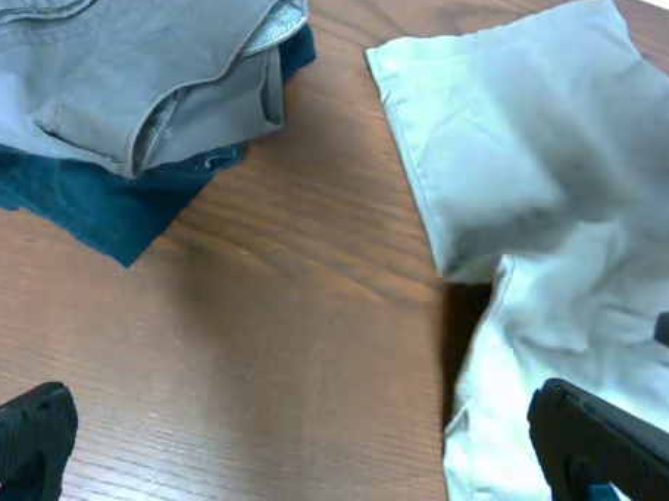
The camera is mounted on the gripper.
- What is the fingertip distance to the shorts located at (522,134) (inches)?
- The gap is 14.0 inches.
